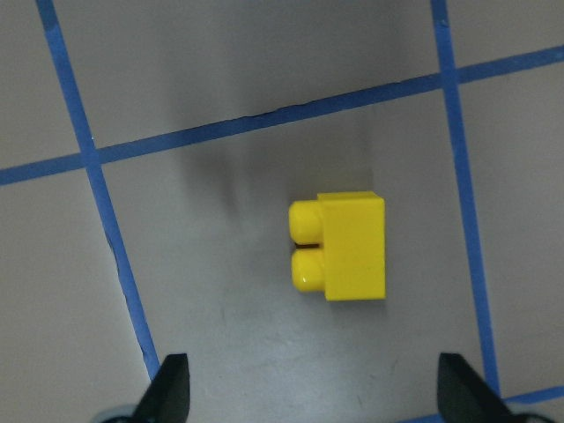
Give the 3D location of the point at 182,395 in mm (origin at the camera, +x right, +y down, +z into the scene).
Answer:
(-34, 61, 137)

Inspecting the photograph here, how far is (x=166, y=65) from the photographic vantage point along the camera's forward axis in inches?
9.94

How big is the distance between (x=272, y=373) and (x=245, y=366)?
0.067 ft

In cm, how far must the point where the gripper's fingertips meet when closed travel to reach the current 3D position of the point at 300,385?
15.4

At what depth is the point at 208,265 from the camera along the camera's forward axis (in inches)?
10.94

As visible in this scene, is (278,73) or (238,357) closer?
(278,73)

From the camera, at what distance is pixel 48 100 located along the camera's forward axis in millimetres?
254

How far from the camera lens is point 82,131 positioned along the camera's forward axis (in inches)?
10.16

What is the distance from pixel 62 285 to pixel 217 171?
0.438 feet

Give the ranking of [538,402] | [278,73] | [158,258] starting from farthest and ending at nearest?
[538,402] > [158,258] > [278,73]

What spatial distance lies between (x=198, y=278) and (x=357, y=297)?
4.23 inches

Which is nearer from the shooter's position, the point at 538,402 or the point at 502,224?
the point at 502,224

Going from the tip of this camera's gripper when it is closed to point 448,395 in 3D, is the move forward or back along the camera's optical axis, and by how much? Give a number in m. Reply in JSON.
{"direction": "back", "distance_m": 0.025}

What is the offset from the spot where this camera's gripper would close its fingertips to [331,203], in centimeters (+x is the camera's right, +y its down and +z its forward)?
(1.5, -6.3, 7.9)

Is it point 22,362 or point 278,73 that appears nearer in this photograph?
point 278,73

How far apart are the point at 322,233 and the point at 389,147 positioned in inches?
2.90

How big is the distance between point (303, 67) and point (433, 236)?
0.141 m

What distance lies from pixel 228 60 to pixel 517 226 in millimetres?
221

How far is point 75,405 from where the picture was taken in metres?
0.297

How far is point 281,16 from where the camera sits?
250 mm

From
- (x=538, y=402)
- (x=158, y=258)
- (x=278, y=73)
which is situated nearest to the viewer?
(x=278, y=73)

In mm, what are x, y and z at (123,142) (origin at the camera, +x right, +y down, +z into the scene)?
(-102, -45, 260)

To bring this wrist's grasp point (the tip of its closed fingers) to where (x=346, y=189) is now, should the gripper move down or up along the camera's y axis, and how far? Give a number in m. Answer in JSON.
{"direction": "up", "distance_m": 0.073}

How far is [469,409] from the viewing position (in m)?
0.120

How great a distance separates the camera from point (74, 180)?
264 mm

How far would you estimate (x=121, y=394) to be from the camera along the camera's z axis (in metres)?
0.296

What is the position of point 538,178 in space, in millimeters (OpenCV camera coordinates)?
(170, -23, 273)
